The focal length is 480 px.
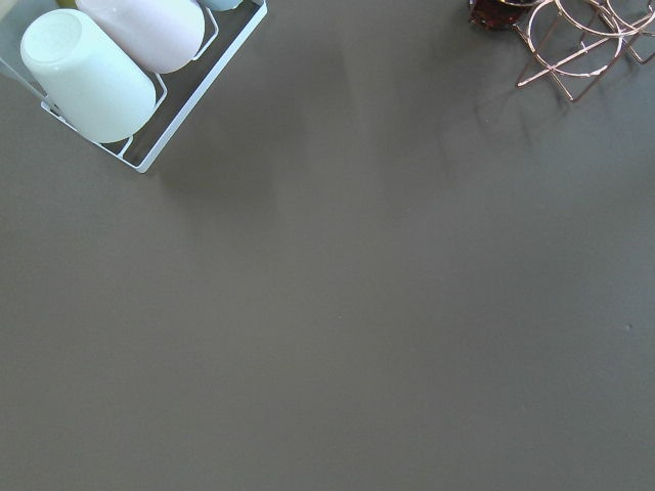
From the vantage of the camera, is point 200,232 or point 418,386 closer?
point 418,386

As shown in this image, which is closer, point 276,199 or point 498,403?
point 498,403

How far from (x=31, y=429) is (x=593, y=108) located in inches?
24.73

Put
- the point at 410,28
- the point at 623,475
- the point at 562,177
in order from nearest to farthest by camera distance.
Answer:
the point at 623,475, the point at 562,177, the point at 410,28

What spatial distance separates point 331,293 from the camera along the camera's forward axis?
17.88 inches

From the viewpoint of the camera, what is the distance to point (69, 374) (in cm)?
44.5

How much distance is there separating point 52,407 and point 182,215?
0.215 meters

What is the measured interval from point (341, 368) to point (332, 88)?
28.5 centimetres

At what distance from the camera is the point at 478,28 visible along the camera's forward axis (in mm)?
508

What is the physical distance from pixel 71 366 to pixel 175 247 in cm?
14.7

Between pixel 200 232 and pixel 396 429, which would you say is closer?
pixel 396 429

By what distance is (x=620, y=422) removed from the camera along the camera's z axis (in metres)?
0.422

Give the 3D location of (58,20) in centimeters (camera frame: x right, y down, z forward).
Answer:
(-19.2, -16.2, 33.8)

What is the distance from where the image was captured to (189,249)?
0.467 metres

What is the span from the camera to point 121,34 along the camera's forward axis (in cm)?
36.7

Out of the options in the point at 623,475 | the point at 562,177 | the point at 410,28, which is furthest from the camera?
the point at 410,28

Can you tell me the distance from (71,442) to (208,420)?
127mm

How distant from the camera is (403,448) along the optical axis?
0.423m

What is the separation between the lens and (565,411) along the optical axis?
1.396 ft

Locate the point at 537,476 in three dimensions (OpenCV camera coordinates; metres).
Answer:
(0.183, 0.200, 0.415)

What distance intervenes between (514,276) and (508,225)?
5.0 cm

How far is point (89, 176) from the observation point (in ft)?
1.595

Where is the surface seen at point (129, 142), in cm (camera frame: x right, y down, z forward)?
(-20.2, -10.7, 48.3)
